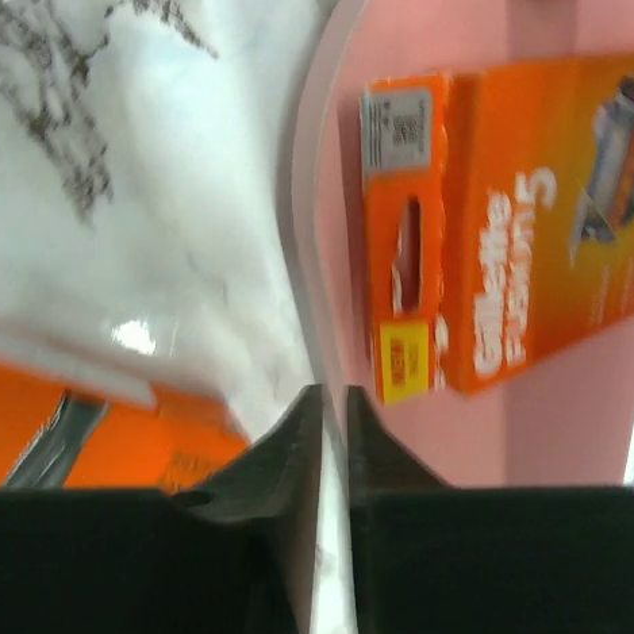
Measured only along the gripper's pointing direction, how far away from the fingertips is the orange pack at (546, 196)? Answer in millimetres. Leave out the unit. 51
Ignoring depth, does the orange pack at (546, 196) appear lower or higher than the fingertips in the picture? Higher.
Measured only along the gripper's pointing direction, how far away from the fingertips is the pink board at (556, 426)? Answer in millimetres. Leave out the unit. 54
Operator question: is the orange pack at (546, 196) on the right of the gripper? Yes.
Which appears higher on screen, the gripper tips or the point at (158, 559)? The gripper tips.
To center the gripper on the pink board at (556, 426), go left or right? right
